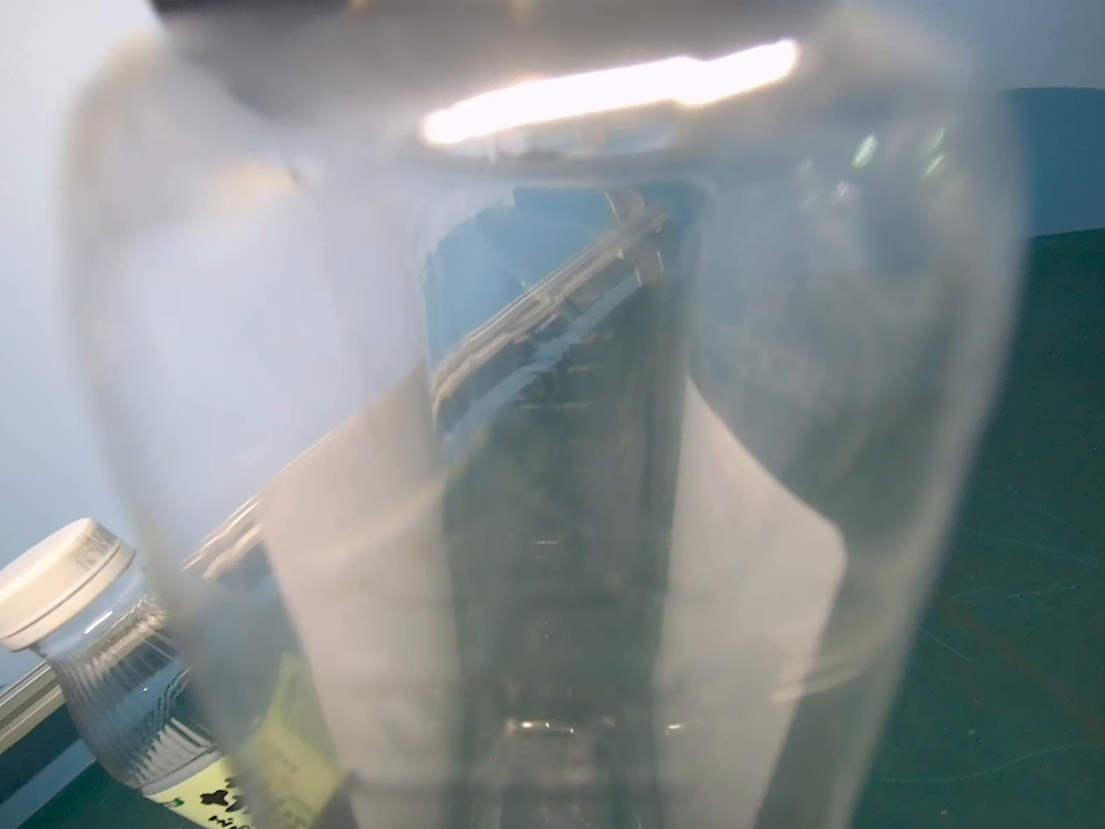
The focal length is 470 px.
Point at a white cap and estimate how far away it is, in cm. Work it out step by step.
Position in the image: (63, 573)
Endpoints: (24, 552), (72, 616)
Size in pixels = √((72 - 24)² + (616 - 552)²) = 80 px
Physical size ≈ 2.5 cm
Depth = focal length × physical size / size in pixels = 470 × 2.5 / 80 = 14.7 cm
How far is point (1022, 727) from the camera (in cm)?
17.5
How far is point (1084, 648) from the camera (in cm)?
18.4
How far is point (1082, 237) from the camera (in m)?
0.361
